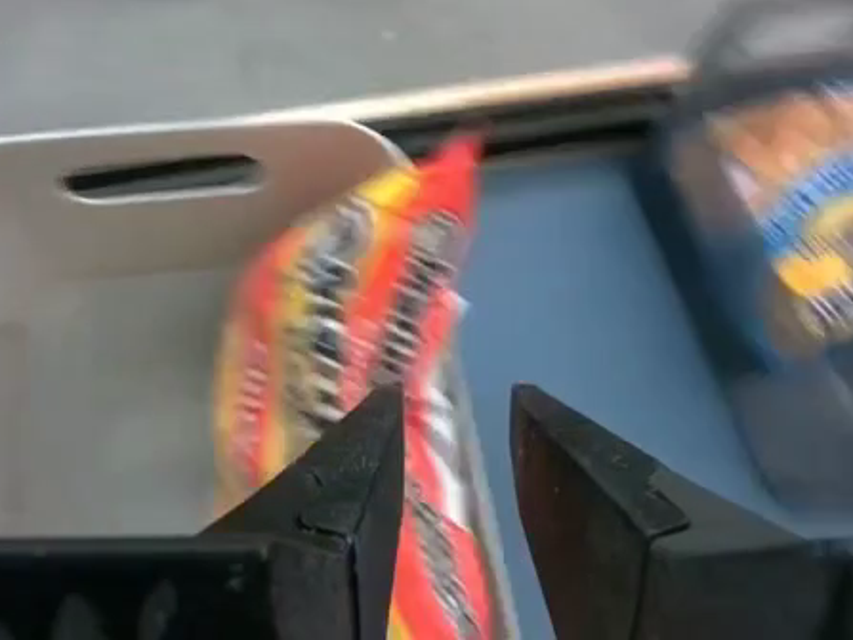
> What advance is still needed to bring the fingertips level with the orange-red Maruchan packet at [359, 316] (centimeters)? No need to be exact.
3 centimeters
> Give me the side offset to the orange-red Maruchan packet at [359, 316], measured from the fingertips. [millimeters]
20 millimeters left
